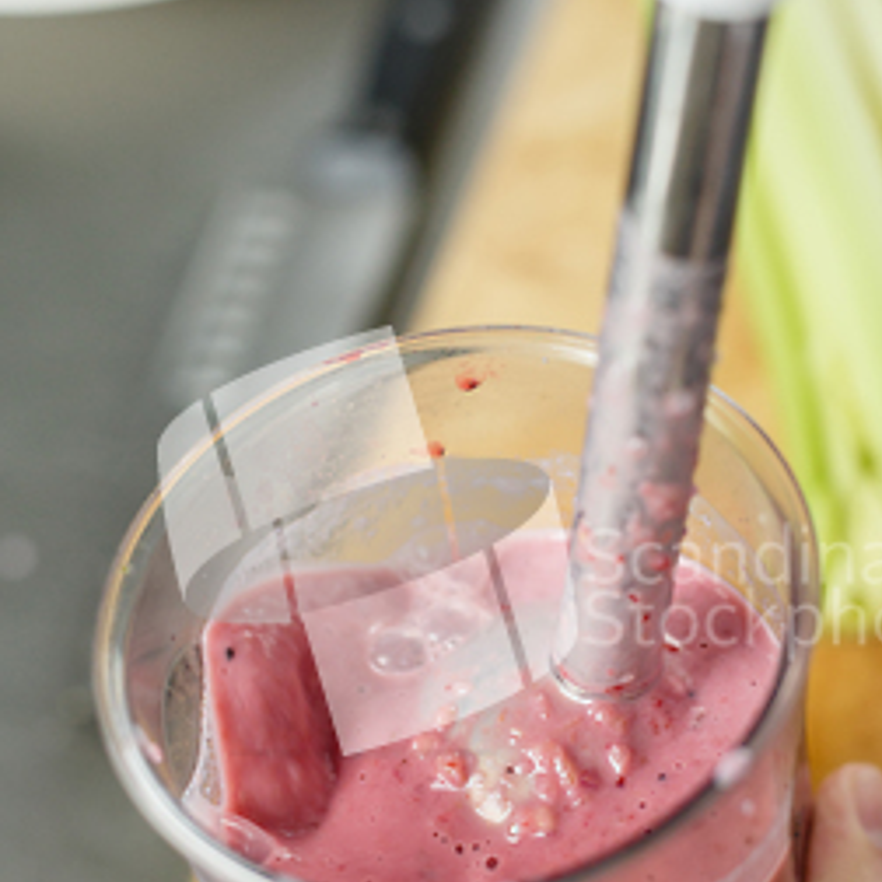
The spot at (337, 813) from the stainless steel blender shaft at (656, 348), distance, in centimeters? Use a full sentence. The distance of the spot at (337, 813) from the stainless steel blender shaft at (656, 348) is about 10.0 centimeters.
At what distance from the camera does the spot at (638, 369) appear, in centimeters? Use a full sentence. The spot at (638, 369) appears at a camera distance of 31.1 centimeters.
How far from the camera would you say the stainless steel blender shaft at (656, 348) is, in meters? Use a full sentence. The stainless steel blender shaft at (656, 348) appears at a camera distance of 0.306 meters.
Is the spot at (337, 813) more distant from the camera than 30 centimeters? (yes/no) Yes
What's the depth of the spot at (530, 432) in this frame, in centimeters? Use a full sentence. The spot at (530, 432) appears at a camera distance of 40.1 centimeters.
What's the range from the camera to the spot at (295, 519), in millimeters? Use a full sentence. The spot at (295, 519) has a depth from the camera of 398 millimeters.
